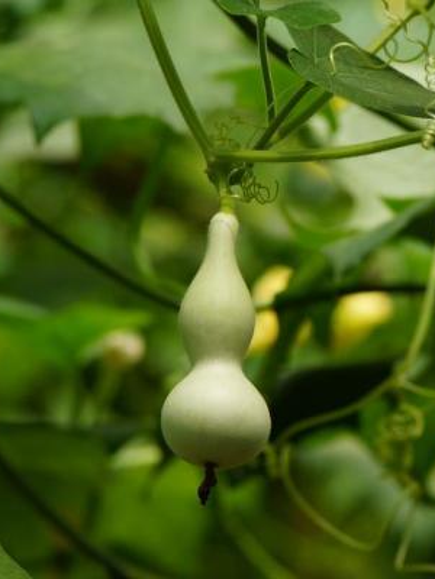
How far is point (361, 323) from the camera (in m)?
2.223
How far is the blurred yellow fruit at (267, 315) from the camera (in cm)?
211.0
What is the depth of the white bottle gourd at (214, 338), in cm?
101.7
